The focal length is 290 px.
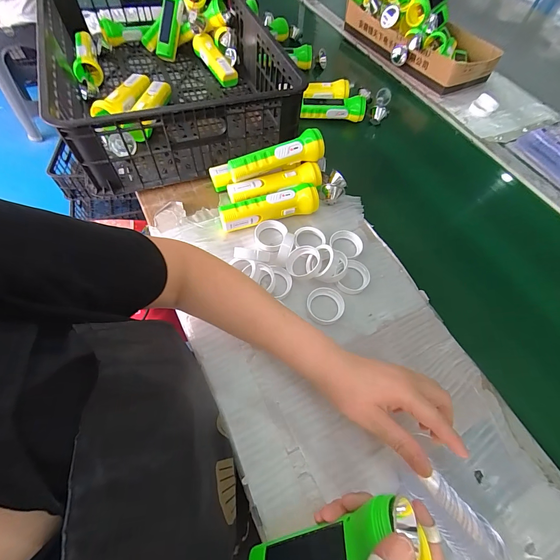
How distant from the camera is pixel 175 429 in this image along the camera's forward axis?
0.204 meters

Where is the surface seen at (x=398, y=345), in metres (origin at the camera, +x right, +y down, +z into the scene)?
(0.160, 0.088, 0.393)

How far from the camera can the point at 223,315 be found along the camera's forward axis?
310 millimetres

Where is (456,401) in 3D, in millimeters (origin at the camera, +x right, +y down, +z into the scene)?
(220, 152, 363)

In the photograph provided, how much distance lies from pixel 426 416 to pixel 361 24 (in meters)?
0.836

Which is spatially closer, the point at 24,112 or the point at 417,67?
the point at 417,67

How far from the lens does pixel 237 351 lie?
37.9 cm

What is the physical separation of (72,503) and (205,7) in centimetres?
77.4

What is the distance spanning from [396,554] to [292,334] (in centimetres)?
17.7

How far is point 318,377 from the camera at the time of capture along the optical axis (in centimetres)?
28.9

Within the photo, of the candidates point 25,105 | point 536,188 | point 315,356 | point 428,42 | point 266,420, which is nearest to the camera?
point 315,356

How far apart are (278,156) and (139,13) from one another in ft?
1.664

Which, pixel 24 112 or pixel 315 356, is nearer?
pixel 315 356

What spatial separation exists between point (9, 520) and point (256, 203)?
0.403 meters

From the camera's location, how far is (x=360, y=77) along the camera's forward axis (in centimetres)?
79.1

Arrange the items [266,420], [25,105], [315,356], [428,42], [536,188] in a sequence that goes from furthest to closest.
[25,105] → [428,42] → [536,188] → [266,420] → [315,356]

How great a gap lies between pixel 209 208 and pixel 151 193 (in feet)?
0.334

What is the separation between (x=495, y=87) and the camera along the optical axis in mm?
646

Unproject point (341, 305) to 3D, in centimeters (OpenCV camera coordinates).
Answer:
(8.6, 3.5, 41.0)

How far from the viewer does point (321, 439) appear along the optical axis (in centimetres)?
34.1

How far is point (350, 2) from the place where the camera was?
0.669m

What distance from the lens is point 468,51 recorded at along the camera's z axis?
0.658 metres
